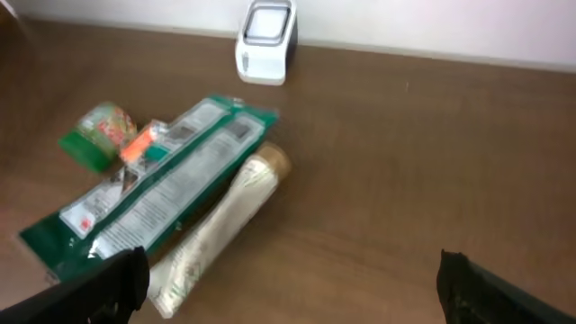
Prompt: Which way is the green-lidded plastic jar at (104, 130) from the fingertips, left or right, and how far? No need to be exact. Write numbers in words.
Response: Left: twenty-five centimetres.

Prompt: How far ahead of your fingertips is the white label at (145, 220), counting only the way the gripper faces? No need to be exact. Write numbers in words.
Response: Eighteen centimetres.

Prompt: How far apart sideways are the gripper tips and the white label at (145, 220), and in what direction? No need to be exact. Write numbers in words.
Response: Left: fifteen centimetres.

